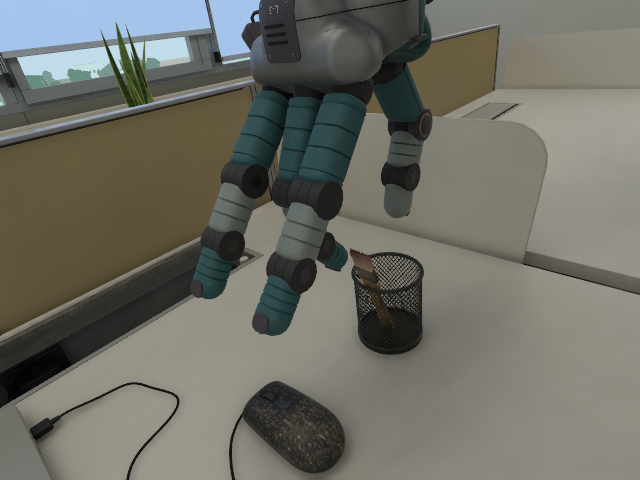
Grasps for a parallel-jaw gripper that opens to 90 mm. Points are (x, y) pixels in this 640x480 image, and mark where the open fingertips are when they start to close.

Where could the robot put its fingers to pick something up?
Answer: [[256, 460], [326, 400]]

